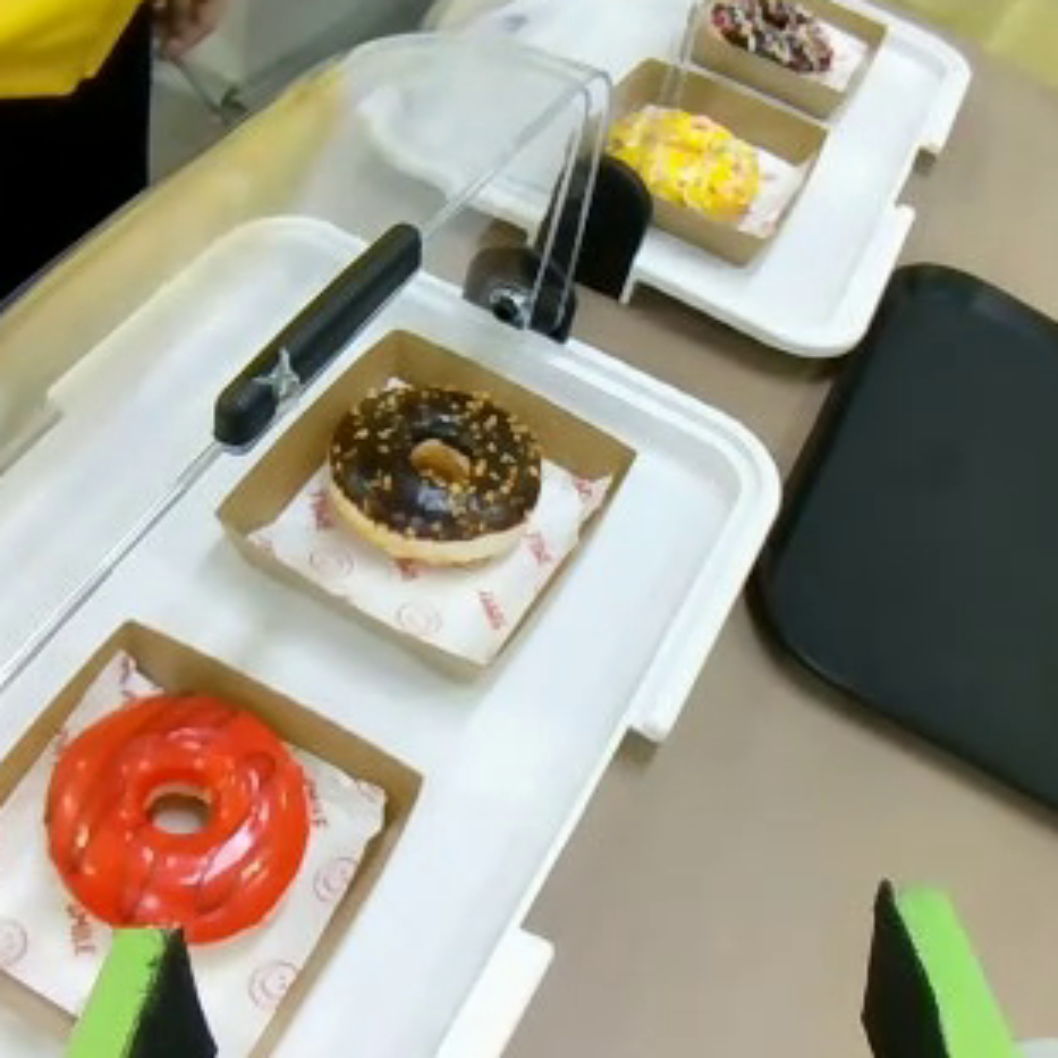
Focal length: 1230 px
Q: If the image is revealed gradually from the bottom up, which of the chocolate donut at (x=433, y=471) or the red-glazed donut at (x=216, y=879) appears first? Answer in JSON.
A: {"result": "the red-glazed donut"}
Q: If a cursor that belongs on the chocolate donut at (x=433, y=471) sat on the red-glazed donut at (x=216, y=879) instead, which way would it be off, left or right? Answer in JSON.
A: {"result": "left"}
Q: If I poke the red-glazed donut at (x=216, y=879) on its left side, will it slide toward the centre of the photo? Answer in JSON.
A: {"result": "yes"}
